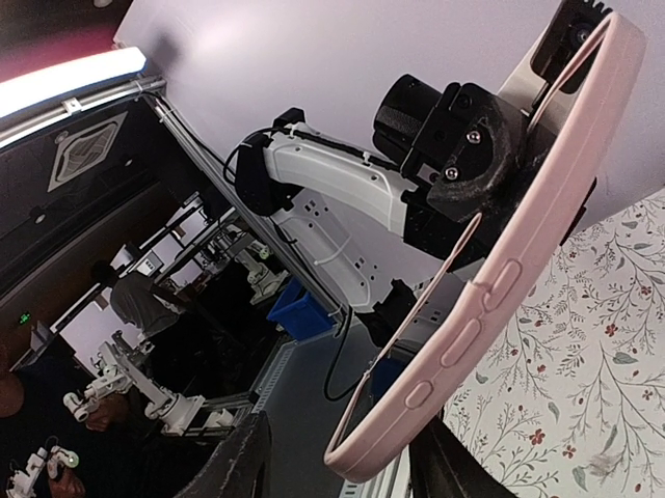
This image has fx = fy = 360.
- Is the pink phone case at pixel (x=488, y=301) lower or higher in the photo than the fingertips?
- higher
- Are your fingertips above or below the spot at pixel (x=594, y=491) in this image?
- above
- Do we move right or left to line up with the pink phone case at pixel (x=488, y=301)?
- right
